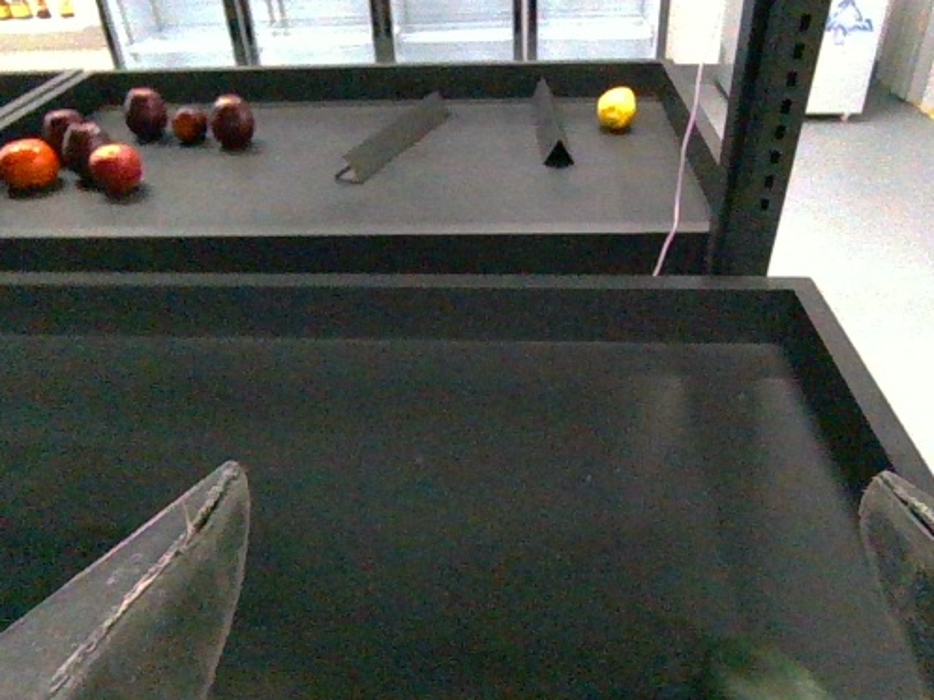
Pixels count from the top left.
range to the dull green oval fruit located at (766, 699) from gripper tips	40 centimeters
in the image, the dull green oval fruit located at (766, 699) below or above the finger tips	below
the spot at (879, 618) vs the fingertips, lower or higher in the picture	lower
